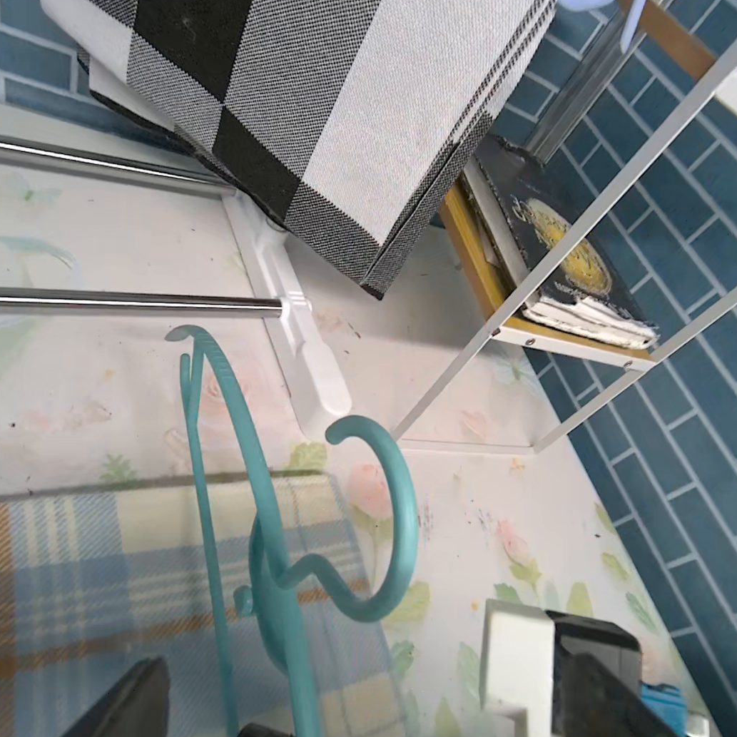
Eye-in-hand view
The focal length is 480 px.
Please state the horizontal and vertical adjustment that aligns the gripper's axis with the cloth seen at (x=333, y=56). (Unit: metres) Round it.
0.02 to the left and 0.13 up

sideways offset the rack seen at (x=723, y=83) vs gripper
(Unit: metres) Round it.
0.17 to the right

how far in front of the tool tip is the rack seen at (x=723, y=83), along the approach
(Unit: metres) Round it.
0.20

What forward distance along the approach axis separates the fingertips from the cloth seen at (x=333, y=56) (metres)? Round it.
0.29

